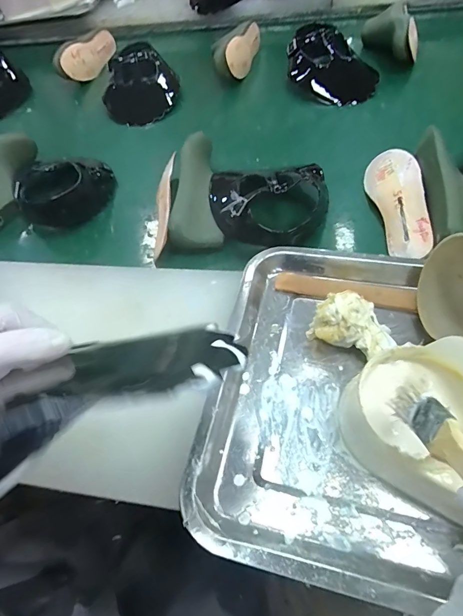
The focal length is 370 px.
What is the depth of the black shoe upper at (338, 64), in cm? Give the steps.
Opposite edges: (297, 29), (364, 102)
Physical size: about 18.1 cm
Size in the image = sqrt((364 - 297)^2 + (102 - 29)^2) = 99 px
Depth = focal length * physical size / size in the image = 370 * 18.1 / 99 = 67.6 cm
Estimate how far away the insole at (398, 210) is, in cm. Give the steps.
Opposite edges: (390, 149), (411, 259)
Physical size: about 14.7 cm
Size in the image = sqrt((411 - 390)^2 + (259 - 149)^2) = 112 px
Depth = focal length * physical size / size in the image = 370 * 14.7 / 112 = 48.6 cm
